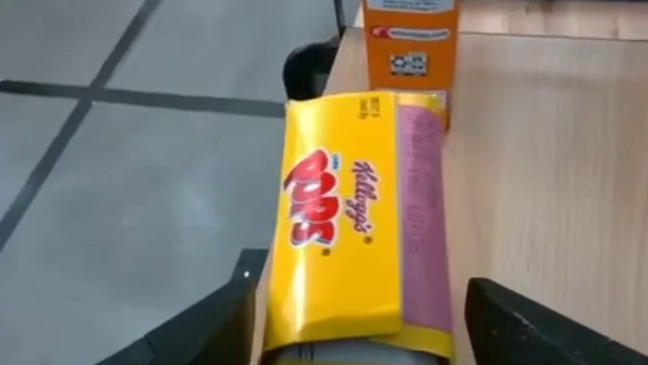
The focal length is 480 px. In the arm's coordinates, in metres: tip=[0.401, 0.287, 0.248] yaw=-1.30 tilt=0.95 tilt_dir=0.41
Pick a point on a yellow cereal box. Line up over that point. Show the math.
Yellow cereal box: at (358, 330)
Where the gripper would land: (367, 301)
Error right in the picture ≈ -0.001 m
Error up in the picture ≈ -0.013 m
Picture right, in the arm's axes = (cos(yaw), sin(yaw)) = (cos(-1.30), sin(-1.30)) = (0.267, -0.964)
Picture up, in the arm's axes = (-sin(yaw), cos(yaw)) = (0.964, 0.267)
Move = error right × picture right + error up × picture up = -0.001 × (0.267, -0.964) + (-0.013) × (0.964, 0.267) = (-0.013, -0.003) m
Goal = tip + move = (0.401, 0.287) + (-0.013, -0.003) = (0.388, 0.284) m
Length of the move = √((-0.013)² + (-0.003)²) = 0.013 m
Lined up to begin with (within 0.02 m)? 0.013 < 0.02, so yes
